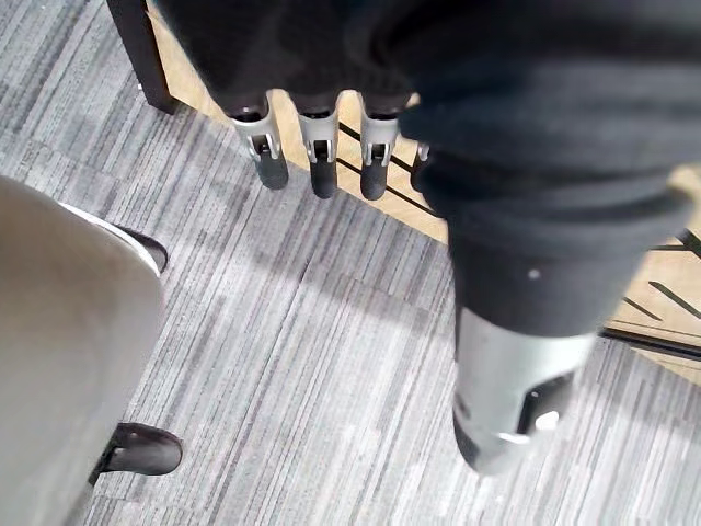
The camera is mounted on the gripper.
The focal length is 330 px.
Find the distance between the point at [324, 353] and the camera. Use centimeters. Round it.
roughly 73 centimeters
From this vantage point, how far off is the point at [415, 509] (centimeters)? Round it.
roughly 81 centimeters
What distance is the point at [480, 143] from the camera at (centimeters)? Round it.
roughly 5 centimeters
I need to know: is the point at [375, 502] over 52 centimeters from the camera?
yes
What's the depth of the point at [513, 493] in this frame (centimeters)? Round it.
roughly 89 centimeters
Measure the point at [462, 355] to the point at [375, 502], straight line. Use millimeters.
roughly 868 millimeters
